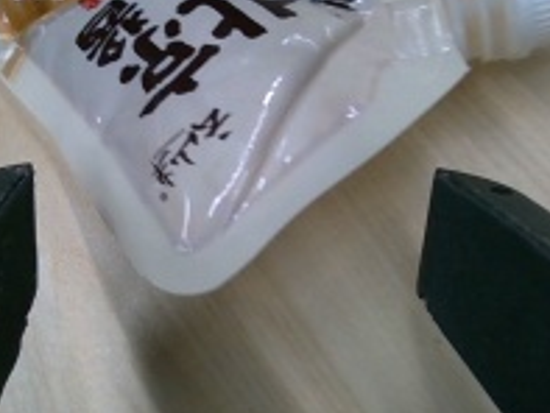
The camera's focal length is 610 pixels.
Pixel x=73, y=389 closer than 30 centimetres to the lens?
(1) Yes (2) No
1
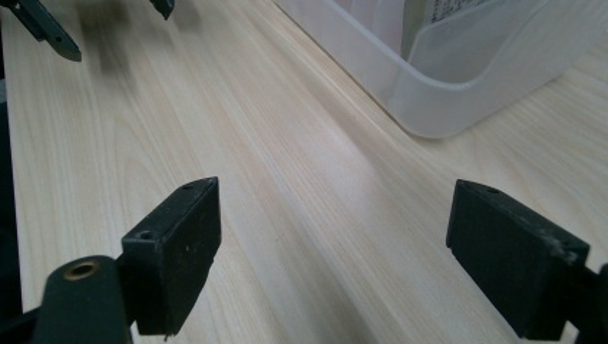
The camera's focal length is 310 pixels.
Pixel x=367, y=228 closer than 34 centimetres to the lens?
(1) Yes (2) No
1
